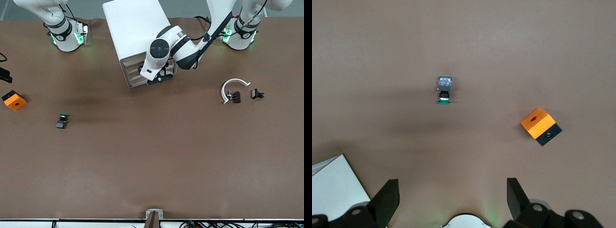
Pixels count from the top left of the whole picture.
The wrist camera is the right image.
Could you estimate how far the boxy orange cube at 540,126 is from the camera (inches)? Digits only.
19.5
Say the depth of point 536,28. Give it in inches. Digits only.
19.4
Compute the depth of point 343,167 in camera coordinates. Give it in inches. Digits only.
23.0
